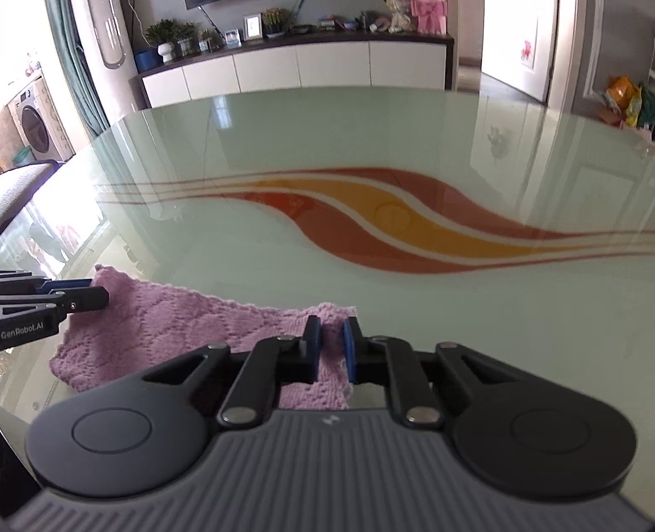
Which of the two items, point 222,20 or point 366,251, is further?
point 222,20

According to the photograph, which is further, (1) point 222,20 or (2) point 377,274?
(1) point 222,20

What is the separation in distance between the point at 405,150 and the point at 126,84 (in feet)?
7.411

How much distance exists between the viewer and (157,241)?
0.269 metres

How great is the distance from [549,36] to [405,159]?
210.2 cm

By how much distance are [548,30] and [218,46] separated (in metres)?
2.166

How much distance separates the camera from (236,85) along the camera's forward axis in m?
1.517

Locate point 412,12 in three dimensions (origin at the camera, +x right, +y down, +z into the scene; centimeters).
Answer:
(42.9, -127.5, 115.5)

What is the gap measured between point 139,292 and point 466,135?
0.390 meters

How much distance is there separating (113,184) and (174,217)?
190 mm

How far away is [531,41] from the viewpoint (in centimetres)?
139.2

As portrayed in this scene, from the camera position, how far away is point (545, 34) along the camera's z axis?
48.74 inches

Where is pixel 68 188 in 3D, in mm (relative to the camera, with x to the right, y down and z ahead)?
(-459, -131, 402)

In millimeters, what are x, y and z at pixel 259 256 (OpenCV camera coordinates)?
(-53, -7, 240)

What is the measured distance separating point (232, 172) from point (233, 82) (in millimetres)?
1558

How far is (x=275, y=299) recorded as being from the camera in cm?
21.2

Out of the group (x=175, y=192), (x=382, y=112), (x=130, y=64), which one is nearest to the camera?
(x=175, y=192)

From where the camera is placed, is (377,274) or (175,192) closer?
(377,274)

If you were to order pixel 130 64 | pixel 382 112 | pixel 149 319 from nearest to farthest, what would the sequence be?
1. pixel 149 319
2. pixel 382 112
3. pixel 130 64

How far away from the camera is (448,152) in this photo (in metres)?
0.318

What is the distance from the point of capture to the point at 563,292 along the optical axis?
0.185 meters

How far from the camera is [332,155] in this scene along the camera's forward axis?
1.085 ft

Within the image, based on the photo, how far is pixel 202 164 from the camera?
1.175 ft
